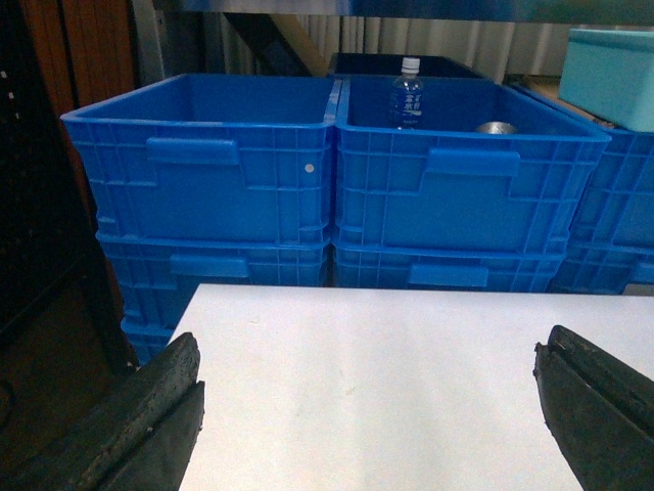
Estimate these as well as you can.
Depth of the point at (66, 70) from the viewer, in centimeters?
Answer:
79.2
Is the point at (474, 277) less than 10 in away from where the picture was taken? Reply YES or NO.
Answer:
NO
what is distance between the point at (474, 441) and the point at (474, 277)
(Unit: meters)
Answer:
0.238
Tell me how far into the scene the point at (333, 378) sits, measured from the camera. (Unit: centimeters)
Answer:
42.3
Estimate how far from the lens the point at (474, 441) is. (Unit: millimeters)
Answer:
364
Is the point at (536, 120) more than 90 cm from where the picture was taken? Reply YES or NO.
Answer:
NO
